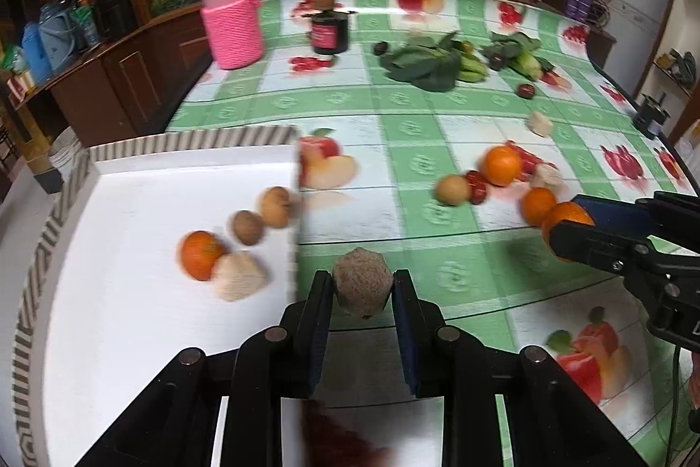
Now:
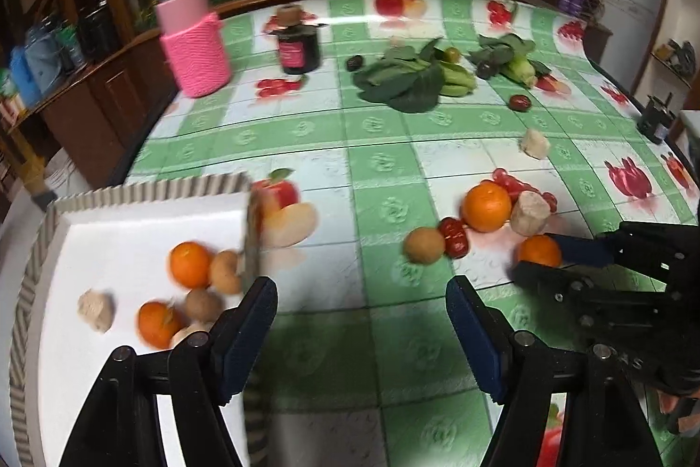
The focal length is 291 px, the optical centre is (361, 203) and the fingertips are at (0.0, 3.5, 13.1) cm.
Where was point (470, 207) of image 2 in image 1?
[488, 165]
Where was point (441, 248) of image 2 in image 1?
[465, 195]
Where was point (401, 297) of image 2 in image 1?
[432, 231]
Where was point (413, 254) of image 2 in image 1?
[442, 198]
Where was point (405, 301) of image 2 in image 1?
[436, 235]
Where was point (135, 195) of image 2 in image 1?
[181, 142]
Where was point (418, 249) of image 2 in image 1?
[447, 195]
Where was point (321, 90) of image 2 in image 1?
[351, 68]
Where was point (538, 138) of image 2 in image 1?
[542, 119]
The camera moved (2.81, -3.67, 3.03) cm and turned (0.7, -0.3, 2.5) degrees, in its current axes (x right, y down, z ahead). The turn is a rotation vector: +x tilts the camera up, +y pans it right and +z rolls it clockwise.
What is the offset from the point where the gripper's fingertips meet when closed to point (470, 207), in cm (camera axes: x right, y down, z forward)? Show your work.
Match in image 1: (488, 165)
Lens distortion: too large to triangulate
Depth by eye ≈ 18.3 cm
Right of the camera ≈ 7.2 cm
Down from the camera ≈ 0.2 cm
From the fingertips = (right, down, depth) - fingertips = (7.2, 0.2, 18.3) - (0.0, 3.5, 13.1) = (7.2, -3.3, 5.2) cm
Would closing now pinch that exact spot? no
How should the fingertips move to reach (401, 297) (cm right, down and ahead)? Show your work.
Match in image 1: (432, 231)
Lens distortion: small
Corrected for the turn = (432, 231) rotated by (-0.7, 0.3, -2.5) degrees = (435, 231)
Disparity in y = 231 - 297 = -66 px
Pixels from centre = 231 - 203 = 28 px
Depth = (focal length × move down - pixels from centre × move ahead) / disparity = (291 × (-3.67) - 28 × 3.03) / (-66) = (-1067.97 - 84.84) / (-66) = -1152.81 / (-66) = 17.5 cm
Right of the camera ≈ 2.5 cm
Down from the camera ≈ 5.8 cm
From the fingertips = (right, down, depth) - fingertips = (2.5, 5.8, 17.5) - (0.0, 3.5, 13.1) = (2.5, 2.3, 4.4) cm
Would closing now pinch that exact spot? no
